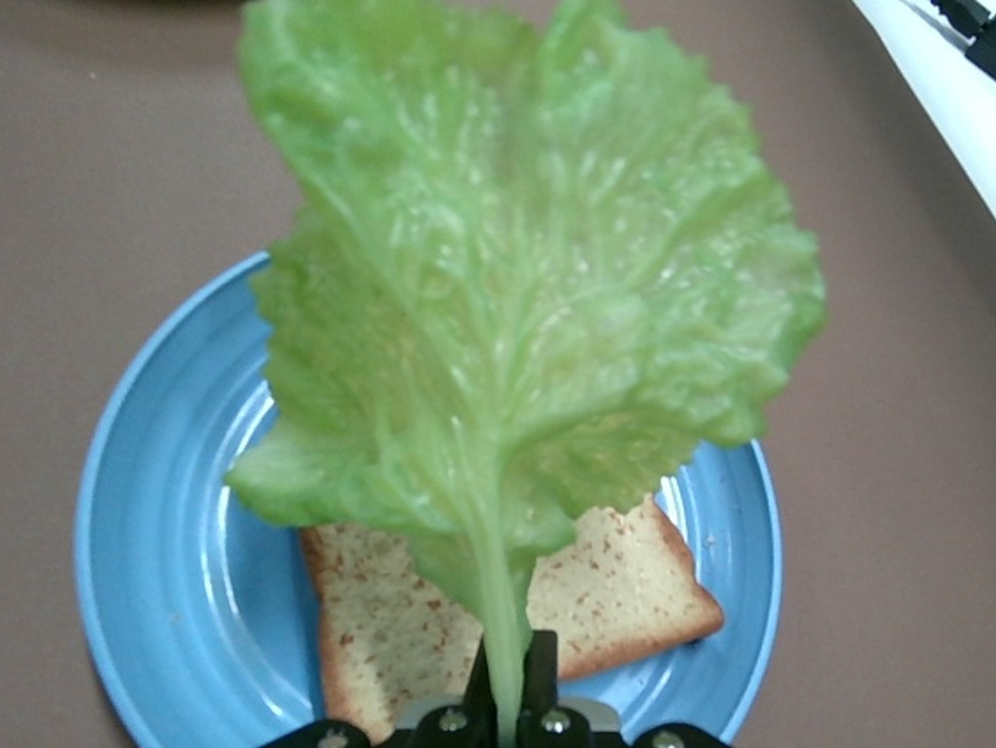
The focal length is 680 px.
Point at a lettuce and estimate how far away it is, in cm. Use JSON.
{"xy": [542, 281], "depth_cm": 11.7}
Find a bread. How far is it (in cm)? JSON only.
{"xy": [621, 598], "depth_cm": 20.1}
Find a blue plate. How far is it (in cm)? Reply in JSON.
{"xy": [198, 604], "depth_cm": 17.7}
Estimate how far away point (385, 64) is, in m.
0.108
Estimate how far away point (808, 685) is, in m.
0.236
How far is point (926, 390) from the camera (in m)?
0.318
